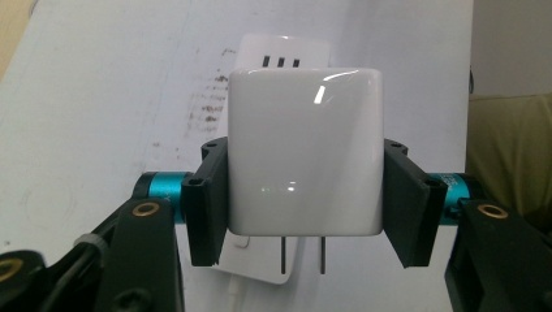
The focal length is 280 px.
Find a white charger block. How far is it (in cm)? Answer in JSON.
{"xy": [305, 113], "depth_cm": 8.6}
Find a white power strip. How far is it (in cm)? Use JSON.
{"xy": [250, 256], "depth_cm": 21.9}
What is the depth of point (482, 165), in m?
0.377
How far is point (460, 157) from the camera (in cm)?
24.9
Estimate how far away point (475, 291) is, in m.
0.064
